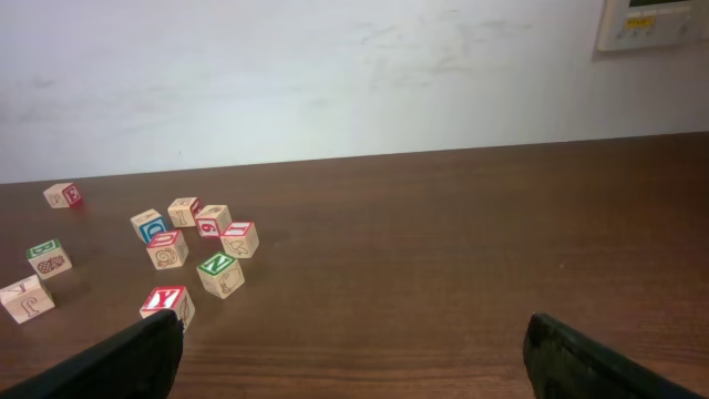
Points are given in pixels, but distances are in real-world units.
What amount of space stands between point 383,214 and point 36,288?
37.8 centimetres

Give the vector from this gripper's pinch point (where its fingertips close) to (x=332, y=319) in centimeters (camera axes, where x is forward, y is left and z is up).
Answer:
(22.5, 1.6, -7.3)

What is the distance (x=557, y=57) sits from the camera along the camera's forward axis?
1.787 ft

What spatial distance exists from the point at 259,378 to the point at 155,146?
20.31 inches

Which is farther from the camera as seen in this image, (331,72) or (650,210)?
(331,72)

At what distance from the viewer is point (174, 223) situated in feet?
1.564

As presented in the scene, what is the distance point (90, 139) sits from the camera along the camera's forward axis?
25.12 inches

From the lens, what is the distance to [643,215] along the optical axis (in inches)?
16.19

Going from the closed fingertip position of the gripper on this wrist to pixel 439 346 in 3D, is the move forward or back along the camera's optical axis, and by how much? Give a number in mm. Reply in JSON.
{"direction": "forward", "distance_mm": 191}

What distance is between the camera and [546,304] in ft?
1.026

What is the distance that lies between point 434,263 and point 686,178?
38.3 centimetres

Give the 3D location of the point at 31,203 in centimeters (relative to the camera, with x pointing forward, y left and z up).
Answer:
(59.7, 53.6, -0.8)

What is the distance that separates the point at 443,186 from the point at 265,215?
0.254 meters

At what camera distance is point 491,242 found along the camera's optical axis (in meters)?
0.394

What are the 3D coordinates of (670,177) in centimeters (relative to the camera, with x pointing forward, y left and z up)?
(47.9, -43.0, 2.8)

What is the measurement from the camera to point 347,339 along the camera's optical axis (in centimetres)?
30.0

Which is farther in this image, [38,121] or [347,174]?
[38,121]

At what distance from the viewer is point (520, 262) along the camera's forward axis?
36.3cm

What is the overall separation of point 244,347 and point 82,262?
27.6 cm

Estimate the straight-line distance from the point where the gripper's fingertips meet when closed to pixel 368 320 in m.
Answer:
0.232

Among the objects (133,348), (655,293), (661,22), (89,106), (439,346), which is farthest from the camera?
(89,106)

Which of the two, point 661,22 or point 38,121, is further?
point 38,121

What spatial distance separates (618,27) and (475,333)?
50.5cm

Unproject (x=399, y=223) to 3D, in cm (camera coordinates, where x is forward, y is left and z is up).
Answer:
(44.3, -5.9, -3.1)

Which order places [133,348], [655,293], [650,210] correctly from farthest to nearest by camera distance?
[650,210], [655,293], [133,348]

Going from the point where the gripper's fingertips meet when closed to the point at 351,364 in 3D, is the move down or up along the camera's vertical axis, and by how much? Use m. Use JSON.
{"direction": "down", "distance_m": 0.094}

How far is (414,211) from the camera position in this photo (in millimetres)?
466
